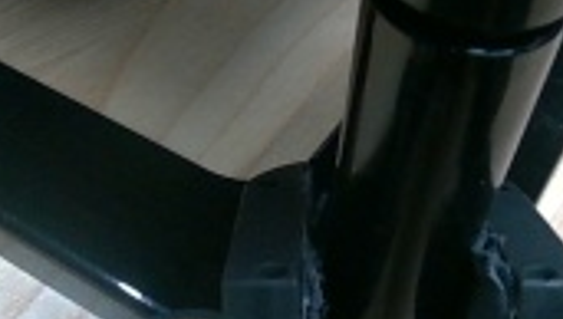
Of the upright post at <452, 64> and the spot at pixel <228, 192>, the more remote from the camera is the spot at pixel <228, 192>.
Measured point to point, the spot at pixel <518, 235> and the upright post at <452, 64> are three centimetres apart.
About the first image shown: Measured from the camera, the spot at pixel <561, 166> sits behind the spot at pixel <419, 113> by eight centimetres.
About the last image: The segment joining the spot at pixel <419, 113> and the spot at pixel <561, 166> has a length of nine centimetres.
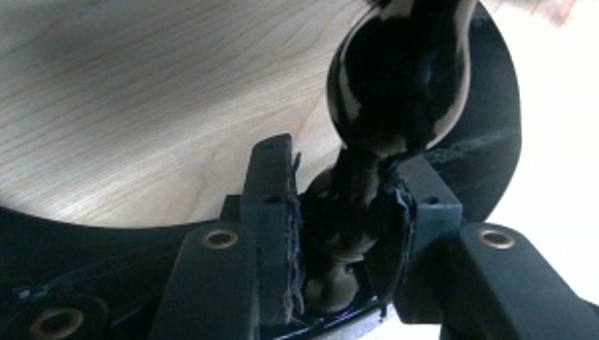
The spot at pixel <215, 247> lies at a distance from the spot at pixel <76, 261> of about four centimetres.
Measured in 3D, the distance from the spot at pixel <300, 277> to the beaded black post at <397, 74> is five centimetres.
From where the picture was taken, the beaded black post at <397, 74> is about six centimetres away.
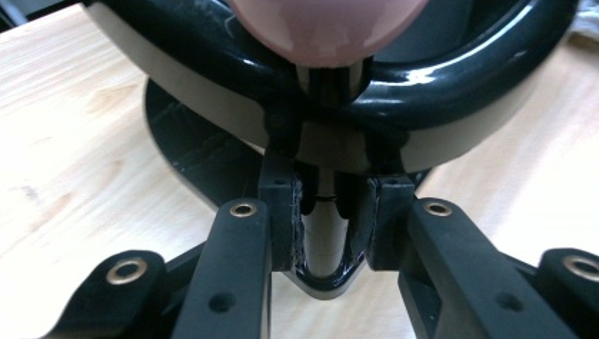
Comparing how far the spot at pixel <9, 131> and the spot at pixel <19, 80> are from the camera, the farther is the spot at pixel <19, 80>.
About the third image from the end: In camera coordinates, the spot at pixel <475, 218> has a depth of eight centimetres.
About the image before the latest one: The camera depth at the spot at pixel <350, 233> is nine centimetres.
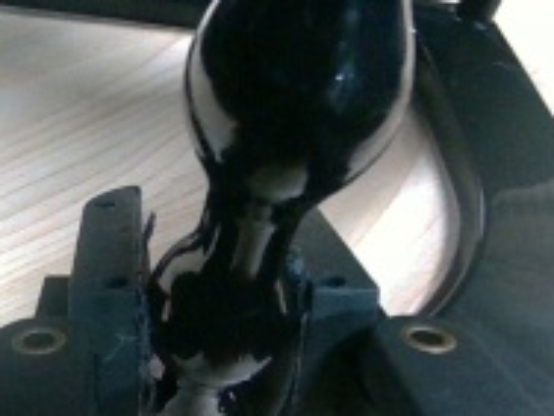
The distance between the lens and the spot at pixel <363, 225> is twenty centimetres.
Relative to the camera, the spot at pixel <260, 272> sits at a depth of eight centimetres.
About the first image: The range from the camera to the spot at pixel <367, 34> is seven centimetres.
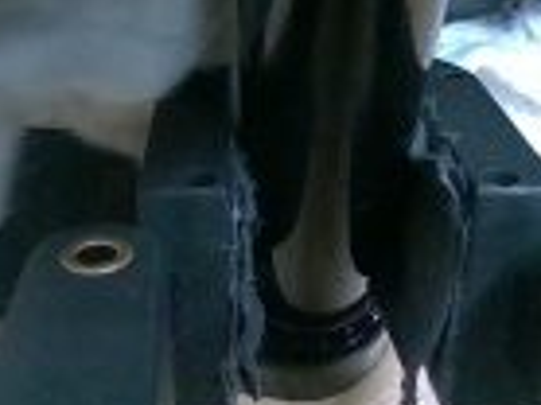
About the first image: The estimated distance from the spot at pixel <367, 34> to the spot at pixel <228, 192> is five centimetres.
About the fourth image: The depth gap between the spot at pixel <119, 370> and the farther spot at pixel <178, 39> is eighteen centimetres.
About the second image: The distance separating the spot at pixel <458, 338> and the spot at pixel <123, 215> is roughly ten centimetres.
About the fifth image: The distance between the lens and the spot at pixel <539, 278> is eight centimetres.
